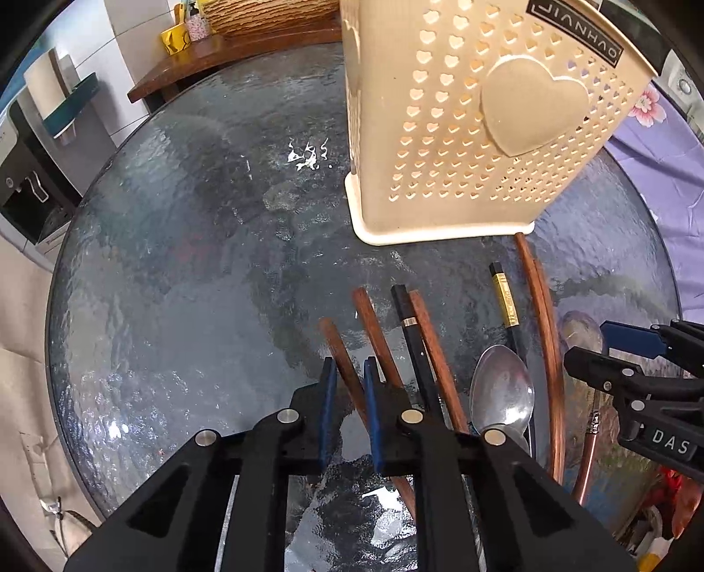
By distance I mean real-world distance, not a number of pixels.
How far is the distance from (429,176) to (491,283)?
7.9cm

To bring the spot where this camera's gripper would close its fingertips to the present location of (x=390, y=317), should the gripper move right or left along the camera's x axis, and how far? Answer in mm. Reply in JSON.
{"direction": "right", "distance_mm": 20}

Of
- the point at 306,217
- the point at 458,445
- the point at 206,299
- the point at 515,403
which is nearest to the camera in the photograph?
the point at 458,445

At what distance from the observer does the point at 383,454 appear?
0.06 metres

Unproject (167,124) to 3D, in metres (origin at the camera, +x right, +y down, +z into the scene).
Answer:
(-0.227, -0.212, 0.224)

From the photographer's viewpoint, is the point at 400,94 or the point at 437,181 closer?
the point at 400,94

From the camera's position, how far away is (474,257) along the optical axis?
152mm

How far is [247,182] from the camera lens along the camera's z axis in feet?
0.57

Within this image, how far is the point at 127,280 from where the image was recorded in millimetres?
146

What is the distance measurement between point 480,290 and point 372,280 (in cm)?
6.4

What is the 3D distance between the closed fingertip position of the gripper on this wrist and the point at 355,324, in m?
0.02

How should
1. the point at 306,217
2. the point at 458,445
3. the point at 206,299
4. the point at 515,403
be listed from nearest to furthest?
1. the point at 458,445
2. the point at 515,403
3. the point at 206,299
4. the point at 306,217

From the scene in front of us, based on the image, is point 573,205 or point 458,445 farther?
point 573,205

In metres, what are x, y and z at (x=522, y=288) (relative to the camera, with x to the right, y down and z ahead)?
(0.107, -0.005, 0.146)

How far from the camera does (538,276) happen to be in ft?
0.47

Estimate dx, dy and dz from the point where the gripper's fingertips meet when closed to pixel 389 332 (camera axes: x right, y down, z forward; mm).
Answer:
(20, -16, 5)

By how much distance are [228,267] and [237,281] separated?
0.01 metres

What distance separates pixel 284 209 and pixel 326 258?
0.05 meters

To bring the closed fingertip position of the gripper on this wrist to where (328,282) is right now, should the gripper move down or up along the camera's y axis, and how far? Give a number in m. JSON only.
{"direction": "up", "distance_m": 0.042}

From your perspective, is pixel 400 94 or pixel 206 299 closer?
pixel 400 94

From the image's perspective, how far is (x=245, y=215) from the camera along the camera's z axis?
163 mm

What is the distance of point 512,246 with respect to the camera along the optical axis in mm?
156

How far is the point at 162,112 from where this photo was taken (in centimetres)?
24.0

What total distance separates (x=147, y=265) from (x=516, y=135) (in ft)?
0.74

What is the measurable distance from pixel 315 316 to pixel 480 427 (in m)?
0.10

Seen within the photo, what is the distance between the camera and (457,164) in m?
0.10

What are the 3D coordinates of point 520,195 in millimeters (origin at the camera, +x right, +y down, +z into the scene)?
(92, -55, 119)
